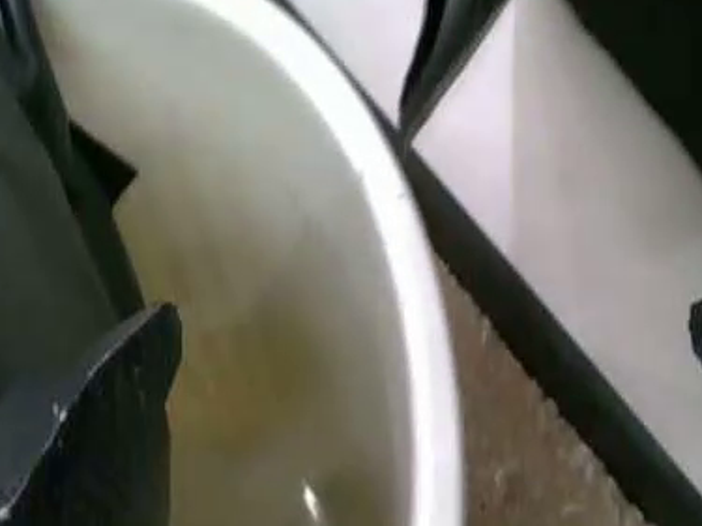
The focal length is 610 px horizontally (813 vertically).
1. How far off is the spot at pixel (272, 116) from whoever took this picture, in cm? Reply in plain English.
The spot at pixel (272, 116) has a depth from the camera of 19.5 centimetres.
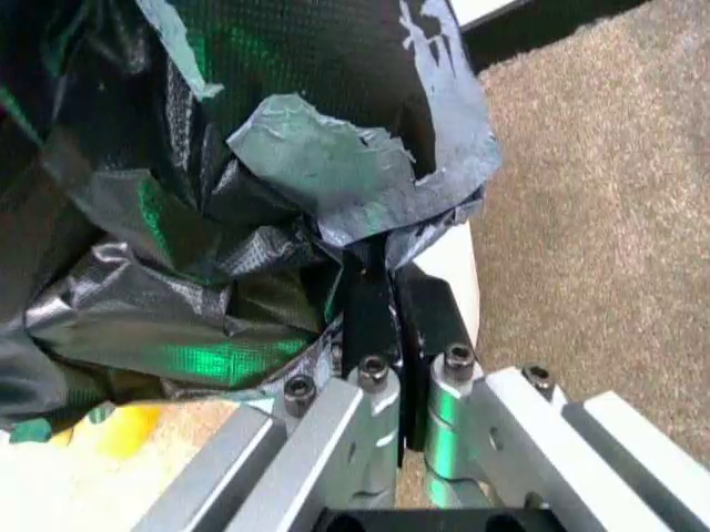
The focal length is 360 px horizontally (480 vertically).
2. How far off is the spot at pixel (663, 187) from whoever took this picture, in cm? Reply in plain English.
The spot at pixel (663, 187) has a depth from the camera of 30.5 centimetres.
